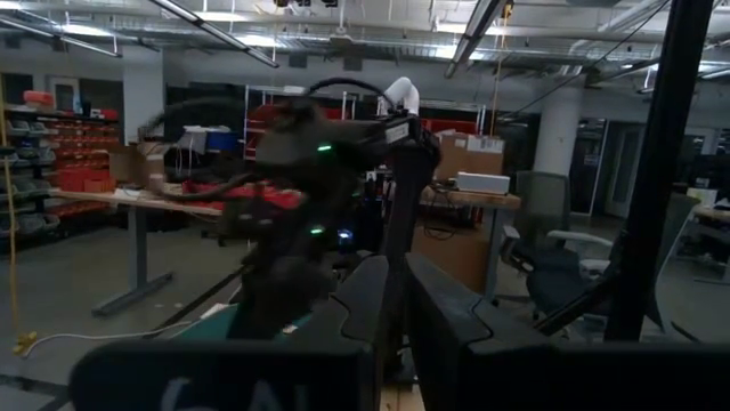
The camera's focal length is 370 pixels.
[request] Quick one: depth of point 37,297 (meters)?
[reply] Its depth is about 2.563 m.
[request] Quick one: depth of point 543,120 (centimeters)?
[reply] That's 460.0 cm.
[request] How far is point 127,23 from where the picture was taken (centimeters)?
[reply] Close to 439.1 cm.
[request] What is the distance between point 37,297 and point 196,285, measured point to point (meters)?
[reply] approx 1.023 m
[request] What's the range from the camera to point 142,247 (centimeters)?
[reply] 270.1 cm or so.
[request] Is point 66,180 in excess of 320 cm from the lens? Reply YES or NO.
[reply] NO.
